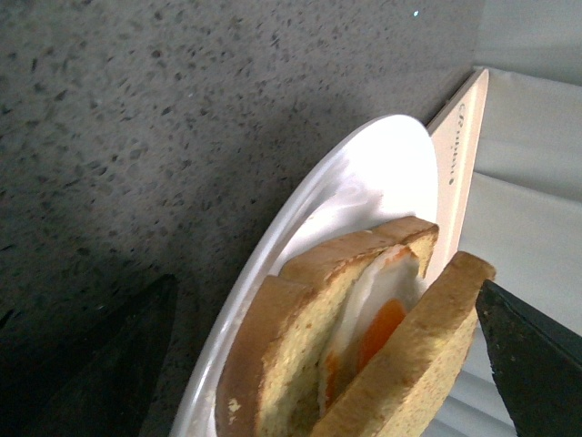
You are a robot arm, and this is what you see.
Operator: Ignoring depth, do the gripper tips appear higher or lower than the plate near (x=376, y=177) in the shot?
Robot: lower
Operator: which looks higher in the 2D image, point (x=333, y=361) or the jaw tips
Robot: the jaw tips
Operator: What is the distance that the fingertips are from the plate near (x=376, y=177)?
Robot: 3.2 in
